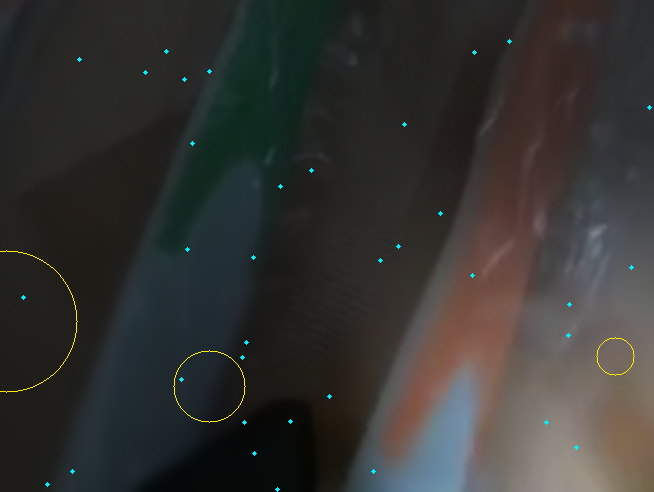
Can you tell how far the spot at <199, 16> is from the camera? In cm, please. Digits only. 10.1
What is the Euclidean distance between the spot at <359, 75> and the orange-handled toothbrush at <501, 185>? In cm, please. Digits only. 1.8
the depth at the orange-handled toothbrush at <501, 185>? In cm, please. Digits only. 9.7
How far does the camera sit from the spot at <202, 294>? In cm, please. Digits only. 9.8
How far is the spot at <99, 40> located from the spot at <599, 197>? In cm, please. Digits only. 5.4
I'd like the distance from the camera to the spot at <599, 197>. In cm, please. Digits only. 10.0
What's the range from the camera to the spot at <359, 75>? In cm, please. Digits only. 10.0
